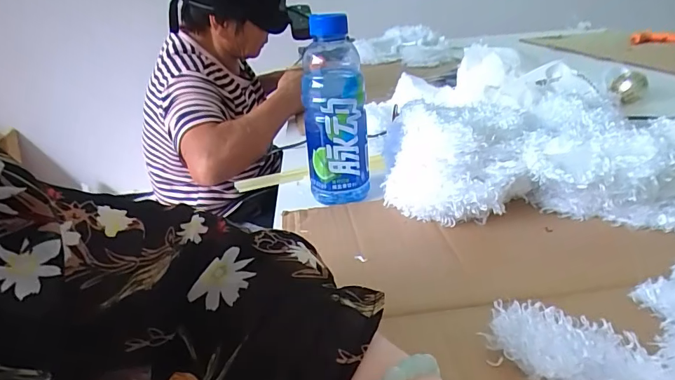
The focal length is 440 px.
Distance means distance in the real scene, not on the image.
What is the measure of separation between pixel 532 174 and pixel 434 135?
4.10 inches

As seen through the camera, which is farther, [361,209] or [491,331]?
[361,209]

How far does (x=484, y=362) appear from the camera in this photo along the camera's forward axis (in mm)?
294

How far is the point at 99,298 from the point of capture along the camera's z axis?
8.15 inches

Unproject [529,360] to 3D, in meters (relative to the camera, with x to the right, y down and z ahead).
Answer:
(0.119, 0.106, 0.279)

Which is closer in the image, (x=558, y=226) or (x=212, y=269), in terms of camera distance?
(x=212, y=269)

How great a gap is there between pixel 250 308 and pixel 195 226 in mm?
59

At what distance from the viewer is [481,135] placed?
440mm

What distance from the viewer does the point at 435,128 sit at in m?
0.445

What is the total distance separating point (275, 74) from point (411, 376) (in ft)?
3.592

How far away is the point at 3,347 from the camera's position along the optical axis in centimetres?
16.7

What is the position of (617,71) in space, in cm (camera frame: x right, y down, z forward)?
(55.2, -23.4, 86.8)

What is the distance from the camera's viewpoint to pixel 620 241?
414mm

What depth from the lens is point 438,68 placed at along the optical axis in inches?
52.00

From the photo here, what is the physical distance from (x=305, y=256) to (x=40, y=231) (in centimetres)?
13.4

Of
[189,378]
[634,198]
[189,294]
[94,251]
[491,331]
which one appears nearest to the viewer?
[94,251]

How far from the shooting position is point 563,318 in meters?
0.289

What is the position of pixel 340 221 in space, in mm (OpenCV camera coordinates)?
(3, 34, 484)

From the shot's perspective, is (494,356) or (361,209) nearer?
(494,356)

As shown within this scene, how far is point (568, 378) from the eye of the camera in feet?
0.876

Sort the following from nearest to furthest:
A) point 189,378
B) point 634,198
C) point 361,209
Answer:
point 189,378 → point 634,198 → point 361,209

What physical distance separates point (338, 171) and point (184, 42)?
0.574 metres

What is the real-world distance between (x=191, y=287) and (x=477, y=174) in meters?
0.301
